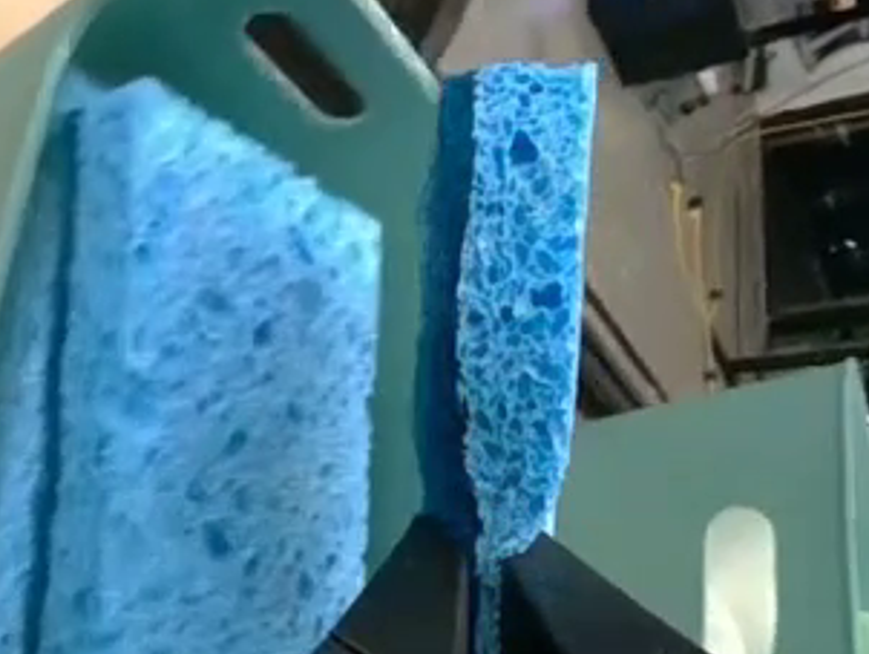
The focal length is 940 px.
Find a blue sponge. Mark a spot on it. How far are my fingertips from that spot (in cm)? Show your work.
Where the fingertips would meet: at (483, 565), depth ~ 11.0 cm
Blue sponge: at (510, 185), depth ~ 9.8 cm
Ahead = object depth - fingertip depth = 9.8 - 11.0 = -1.2 cm
Right of the fingertips ~ 0.2 cm
Down from the fingertips ~ -4.2 cm
Distance = sqrt(ahead**2 + right**2 + down**2) = sqrt((-1.2)**2 + 0.2**2 + (-4.2)**2) = 4.4 cm
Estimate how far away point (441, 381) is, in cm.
9.5
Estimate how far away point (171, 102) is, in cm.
13.1
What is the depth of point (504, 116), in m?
0.099
